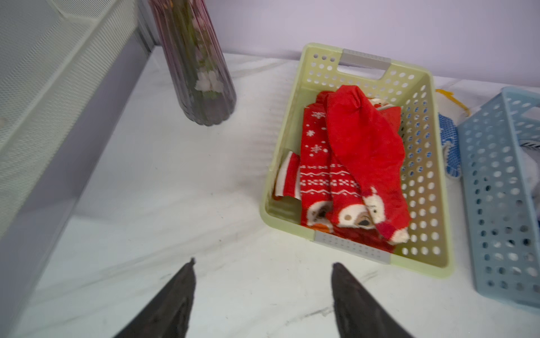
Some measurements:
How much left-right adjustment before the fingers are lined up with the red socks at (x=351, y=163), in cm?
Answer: The left/right displacement of the red socks at (x=351, y=163) relative to the tool tip is 11.6 centimetres right.
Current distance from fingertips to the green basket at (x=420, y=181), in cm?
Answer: The separation between the fingertips and the green basket at (x=420, y=181) measures 27.4 centimetres.
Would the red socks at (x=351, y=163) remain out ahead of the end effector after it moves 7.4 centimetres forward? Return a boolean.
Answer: True
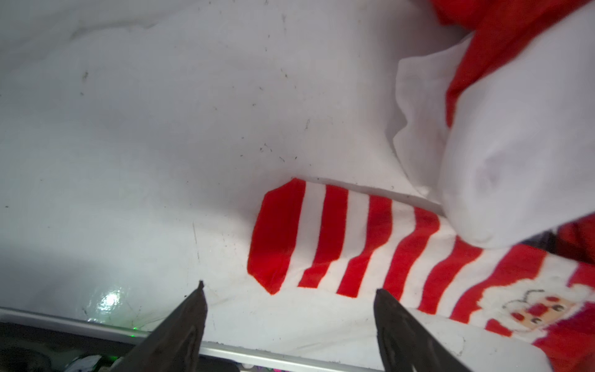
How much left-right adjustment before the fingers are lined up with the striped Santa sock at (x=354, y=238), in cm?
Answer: The left/right displacement of the striped Santa sock at (x=354, y=238) relative to the tool tip is 3.9 centimetres right.
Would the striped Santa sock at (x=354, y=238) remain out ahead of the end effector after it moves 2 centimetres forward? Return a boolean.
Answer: True
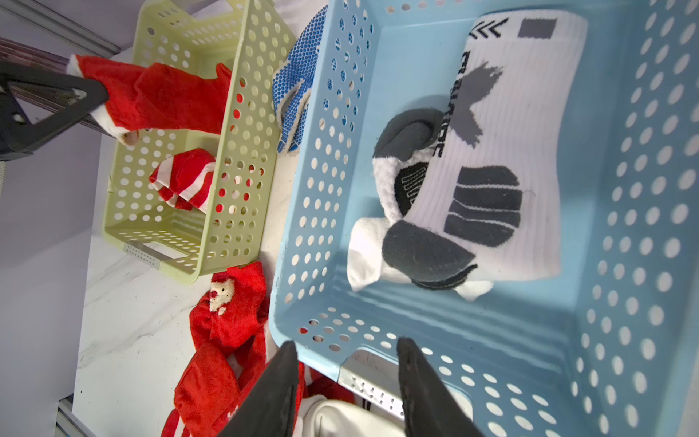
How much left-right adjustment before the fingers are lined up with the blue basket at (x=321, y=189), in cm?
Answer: The left/right displacement of the blue basket at (x=321, y=189) relative to the tool tip is 2.3 centimetres left.
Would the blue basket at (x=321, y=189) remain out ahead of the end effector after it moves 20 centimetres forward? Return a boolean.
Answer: False
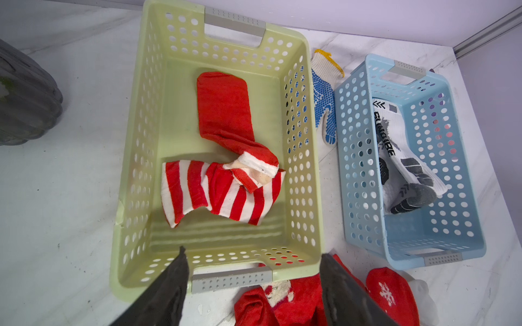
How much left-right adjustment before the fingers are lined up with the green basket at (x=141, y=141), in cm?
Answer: The left/right displacement of the green basket at (x=141, y=141) relative to the tool tip is 12.4 centimetres left.
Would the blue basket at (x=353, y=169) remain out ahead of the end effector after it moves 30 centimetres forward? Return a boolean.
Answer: False
